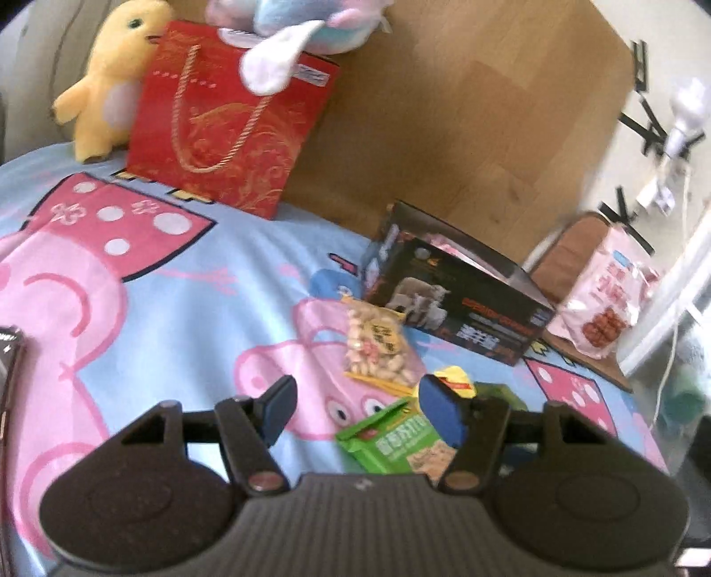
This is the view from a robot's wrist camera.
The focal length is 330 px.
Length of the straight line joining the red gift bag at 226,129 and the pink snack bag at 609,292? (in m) 0.596 m
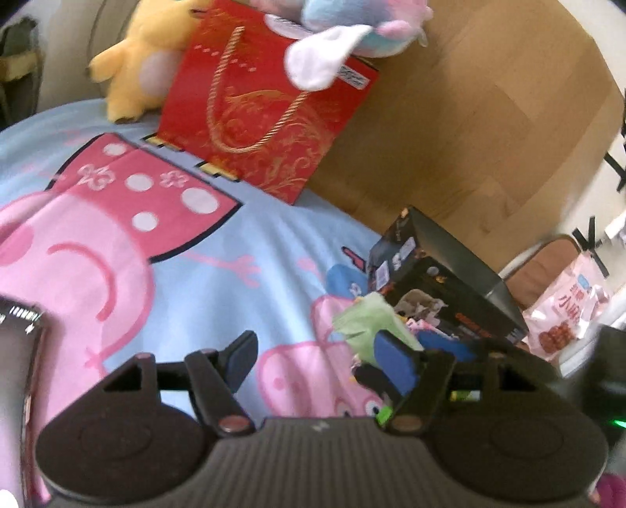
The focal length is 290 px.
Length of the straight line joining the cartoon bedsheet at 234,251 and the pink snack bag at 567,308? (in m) 0.569 m
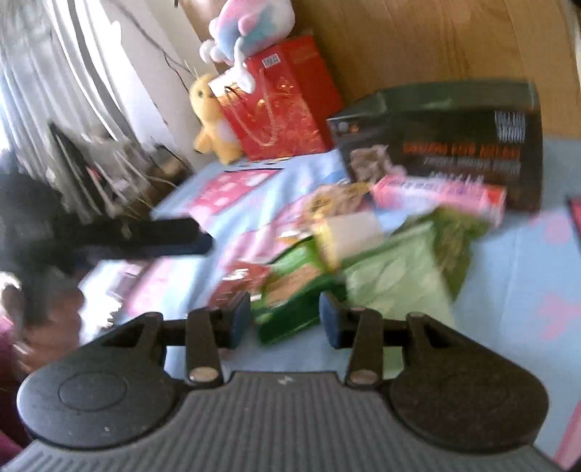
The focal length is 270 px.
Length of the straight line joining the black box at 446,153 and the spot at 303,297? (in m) 0.145 m
